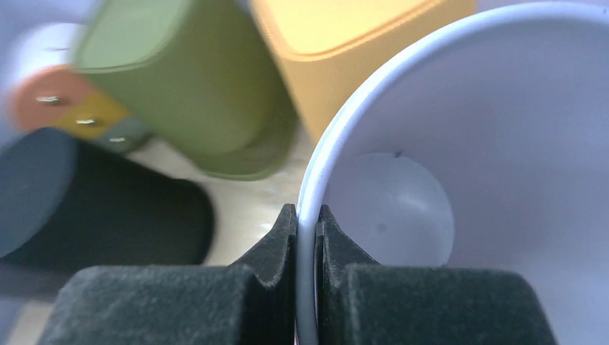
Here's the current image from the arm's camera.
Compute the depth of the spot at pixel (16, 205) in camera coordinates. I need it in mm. Approx. 375 millimetres.
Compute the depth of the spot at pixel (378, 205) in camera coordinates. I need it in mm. Approx. 198 millimetres.
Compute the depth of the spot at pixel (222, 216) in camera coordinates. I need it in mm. Approx. 600 millimetres.
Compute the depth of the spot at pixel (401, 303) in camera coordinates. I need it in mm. Approx. 32 millimetres.
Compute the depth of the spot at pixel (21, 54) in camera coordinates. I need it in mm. Approx. 595 millimetres.
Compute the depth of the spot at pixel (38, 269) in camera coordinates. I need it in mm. Approx. 394 millimetres.
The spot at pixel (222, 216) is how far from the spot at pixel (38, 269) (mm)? Approx. 277 millimetres.
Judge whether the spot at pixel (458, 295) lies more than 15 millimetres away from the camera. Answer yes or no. Yes.
